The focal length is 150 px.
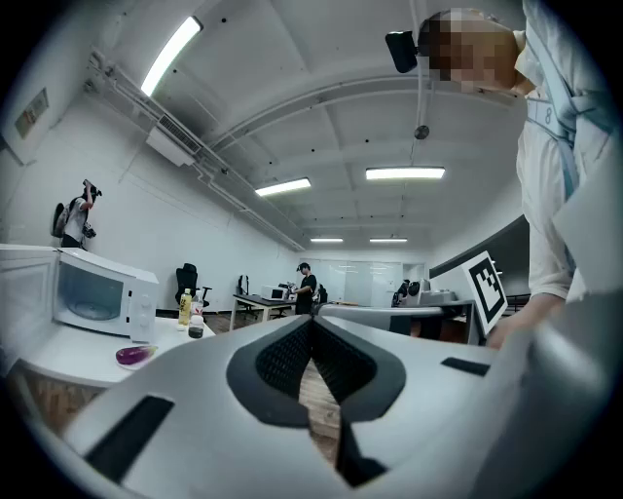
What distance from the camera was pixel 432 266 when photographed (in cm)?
461.2

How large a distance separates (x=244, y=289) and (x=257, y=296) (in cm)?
141.5

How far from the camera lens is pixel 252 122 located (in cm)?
195.1

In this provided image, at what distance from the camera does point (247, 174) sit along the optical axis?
3.434 meters

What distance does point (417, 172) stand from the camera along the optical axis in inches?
69.13

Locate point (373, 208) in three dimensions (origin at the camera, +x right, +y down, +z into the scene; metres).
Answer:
(1.945, -1.271, 4.438)

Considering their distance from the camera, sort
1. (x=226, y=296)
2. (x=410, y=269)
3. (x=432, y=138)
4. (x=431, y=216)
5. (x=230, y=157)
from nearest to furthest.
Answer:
(x=432, y=138) → (x=230, y=157) → (x=226, y=296) → (x=431, y=216) → (x=410, y=269)

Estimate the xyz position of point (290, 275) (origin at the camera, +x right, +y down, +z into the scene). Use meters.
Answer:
(-0.978, 1.229, 6.411)

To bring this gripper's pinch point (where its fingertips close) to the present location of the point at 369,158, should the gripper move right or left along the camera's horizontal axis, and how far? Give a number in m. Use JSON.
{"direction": "right", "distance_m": 1.152}

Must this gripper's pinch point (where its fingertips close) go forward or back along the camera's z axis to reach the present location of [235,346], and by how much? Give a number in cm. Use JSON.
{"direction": "back", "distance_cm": 4.8}

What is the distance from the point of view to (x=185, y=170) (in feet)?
7.641

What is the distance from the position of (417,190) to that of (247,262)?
5.123m

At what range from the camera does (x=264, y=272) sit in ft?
15.926

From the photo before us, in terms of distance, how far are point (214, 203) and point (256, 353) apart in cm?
403.5

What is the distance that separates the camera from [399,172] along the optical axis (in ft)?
5.990

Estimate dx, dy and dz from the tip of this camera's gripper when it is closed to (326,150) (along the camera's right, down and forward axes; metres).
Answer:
(0.270, -1.989, 2.506)

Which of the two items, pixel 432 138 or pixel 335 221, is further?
pixel 335 221

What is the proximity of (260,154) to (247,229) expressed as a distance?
7.148 ft

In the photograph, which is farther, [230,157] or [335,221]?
[335,221]

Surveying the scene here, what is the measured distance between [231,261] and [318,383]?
11.193ft

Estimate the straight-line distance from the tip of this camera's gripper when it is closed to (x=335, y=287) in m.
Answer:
5.826

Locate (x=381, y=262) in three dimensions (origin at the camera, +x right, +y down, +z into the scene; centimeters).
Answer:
(265.8, 58.3, 539.5)

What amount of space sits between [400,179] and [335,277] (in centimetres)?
412.4

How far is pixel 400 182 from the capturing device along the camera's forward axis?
312.2 centimetres

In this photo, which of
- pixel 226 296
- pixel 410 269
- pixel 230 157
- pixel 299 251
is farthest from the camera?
pixel 299 251

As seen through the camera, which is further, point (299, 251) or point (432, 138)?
point (299, 251)

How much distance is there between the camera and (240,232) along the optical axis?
3946 millimetres
